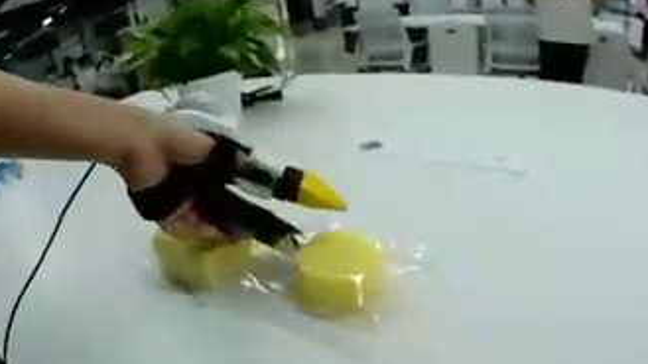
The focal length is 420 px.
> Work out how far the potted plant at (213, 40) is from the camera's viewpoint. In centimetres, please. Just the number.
81.5
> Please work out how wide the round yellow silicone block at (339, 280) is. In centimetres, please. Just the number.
7.2
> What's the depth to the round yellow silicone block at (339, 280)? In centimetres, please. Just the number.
33.1
